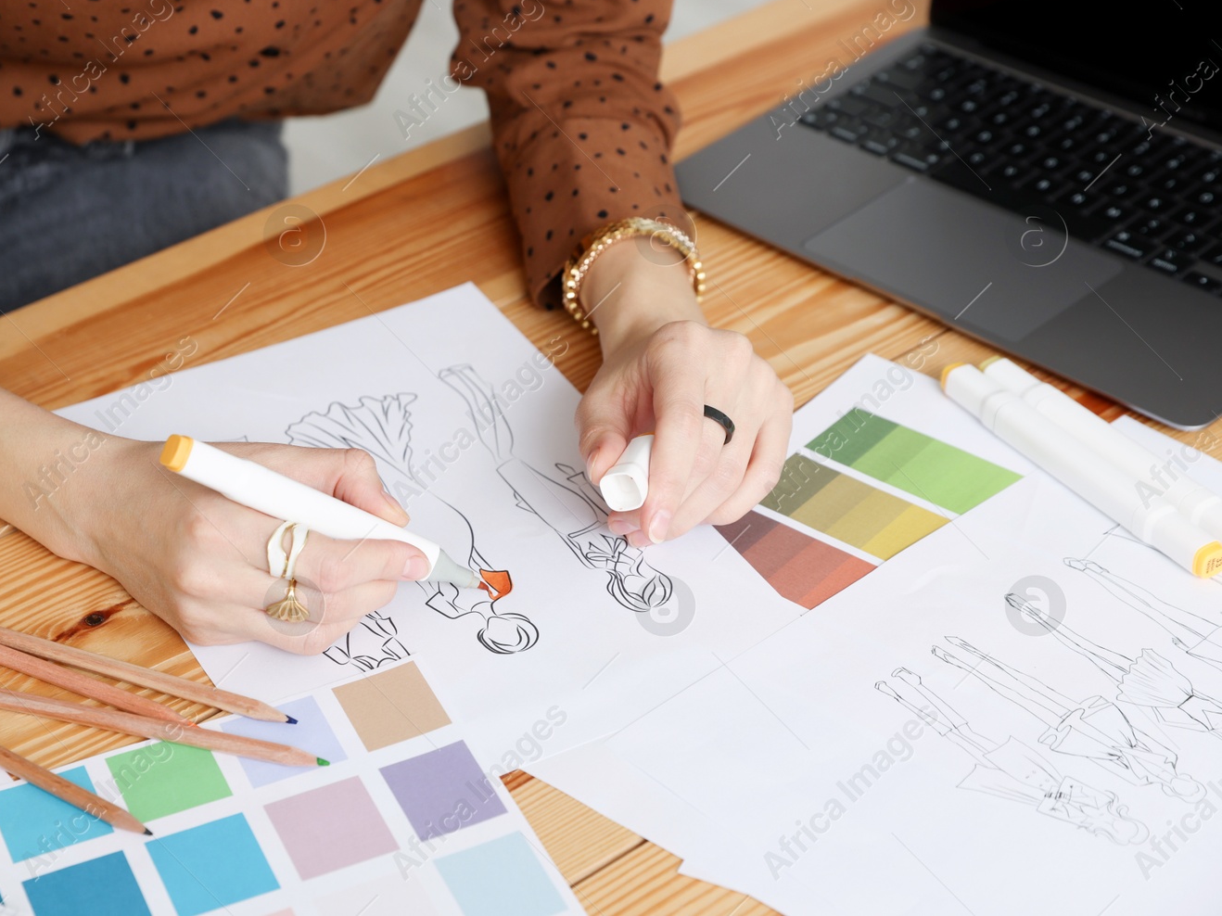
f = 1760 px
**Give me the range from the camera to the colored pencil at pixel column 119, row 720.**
56.1 cm

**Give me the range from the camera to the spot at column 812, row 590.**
60.0 cm

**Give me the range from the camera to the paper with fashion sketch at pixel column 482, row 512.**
63.6 cm

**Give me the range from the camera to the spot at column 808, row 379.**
69.0 cm

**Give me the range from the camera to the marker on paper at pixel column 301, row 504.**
56.4 cm

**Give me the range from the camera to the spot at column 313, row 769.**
55.2 cm

